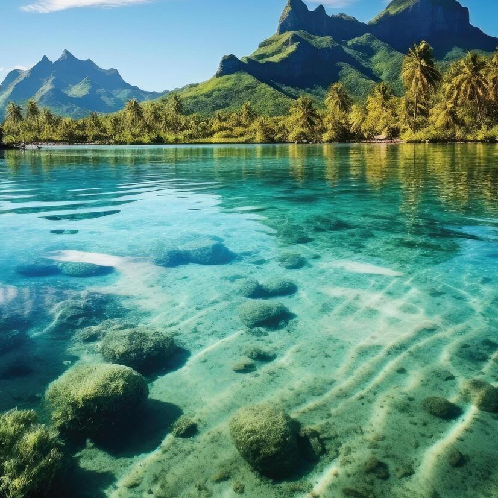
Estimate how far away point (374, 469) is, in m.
3.100
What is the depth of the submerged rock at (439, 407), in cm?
371.3
